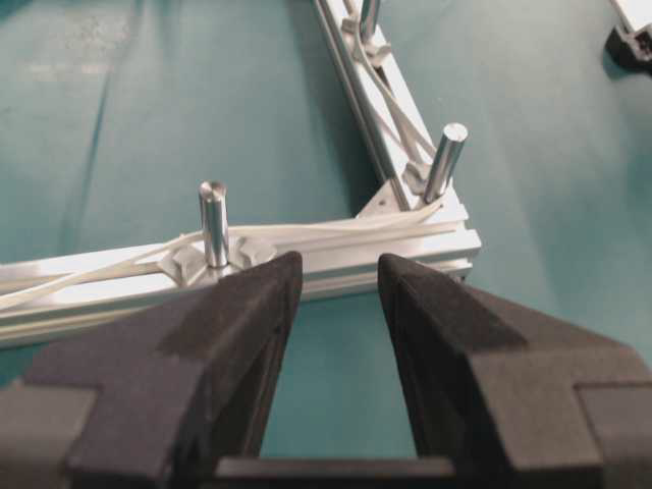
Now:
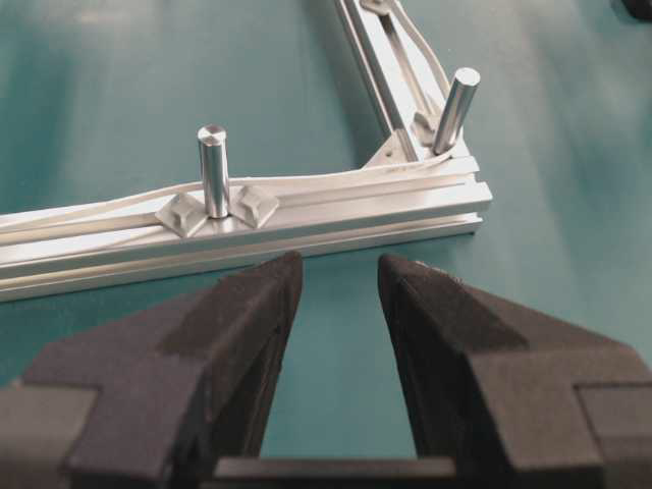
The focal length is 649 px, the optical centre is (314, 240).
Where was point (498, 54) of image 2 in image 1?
[488, 103]
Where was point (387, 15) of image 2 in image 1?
[380, 68]
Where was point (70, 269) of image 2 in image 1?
[72, 316]
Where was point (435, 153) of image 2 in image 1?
[426, 201]
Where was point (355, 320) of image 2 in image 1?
[349, 366]
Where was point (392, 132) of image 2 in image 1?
[385, 181]
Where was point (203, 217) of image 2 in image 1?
[203, 266]
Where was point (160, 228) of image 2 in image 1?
[161, 276]
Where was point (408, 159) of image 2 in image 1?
[400, 207]
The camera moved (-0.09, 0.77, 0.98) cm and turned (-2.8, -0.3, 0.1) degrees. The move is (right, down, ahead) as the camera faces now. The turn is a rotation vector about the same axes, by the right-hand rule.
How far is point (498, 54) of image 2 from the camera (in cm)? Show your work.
Same point in image 1: (488, 103)
Lens distortion: small
With the camera's turn undone = (488, 103) rotated by (2.8, 0.3, -0.1) degrees = (493, 69)
Parallax in y = 69 - 54 = 15 px
Pixels from centre = 69 - 240 = -171 px
Depth = (focal length * move down - pixels from centre * move ahead) / parallax = (649 * 0.77 - (-171) * 0.98) / 15 = (499.73 - (-167.58)) / 15 = 667.31 / 15 = 44.5 cm
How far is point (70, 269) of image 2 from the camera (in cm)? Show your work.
Same point in image 1: (72, 316)
Lens distortion: small
With the camera's turn undone = (72, 316) rotated by (2.8, 0.3, -0.1) degrees = (77, 284)
Parallax in y = 284 - 269 = 15 px
Pixels from centre = 284 - 240 = 44 px
Depth = (focal length * move down - pixels from centre * move ahead) / parallax = (649 * 0.77 - 44 * 0.98) / 15 = (499.73 - 43.12) / 15 = 456.61 / 15 = 30.4 cm
